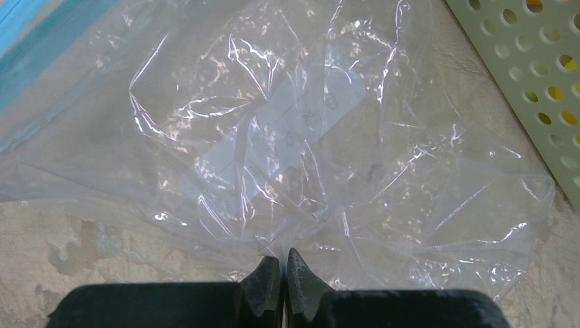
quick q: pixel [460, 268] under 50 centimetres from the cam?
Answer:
Yes
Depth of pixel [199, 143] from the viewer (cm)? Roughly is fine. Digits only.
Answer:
19
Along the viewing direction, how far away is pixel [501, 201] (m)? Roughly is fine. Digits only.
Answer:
0.21
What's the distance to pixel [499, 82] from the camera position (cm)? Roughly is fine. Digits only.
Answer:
19
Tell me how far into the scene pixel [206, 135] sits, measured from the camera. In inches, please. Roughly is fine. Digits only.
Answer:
8
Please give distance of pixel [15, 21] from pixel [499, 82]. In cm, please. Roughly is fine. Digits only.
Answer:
23
